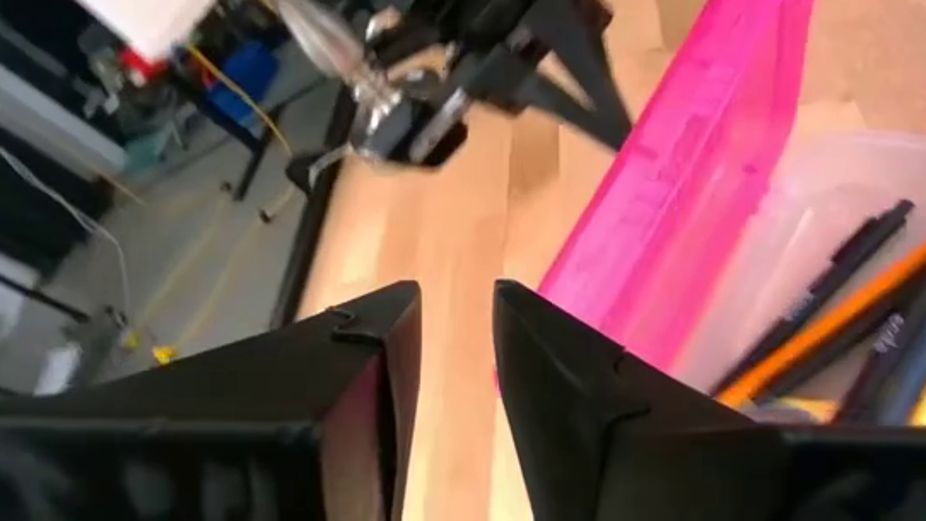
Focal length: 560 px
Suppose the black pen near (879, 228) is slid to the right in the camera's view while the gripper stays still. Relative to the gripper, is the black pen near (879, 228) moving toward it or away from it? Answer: away from it
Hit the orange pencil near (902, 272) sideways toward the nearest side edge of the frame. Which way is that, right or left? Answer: right
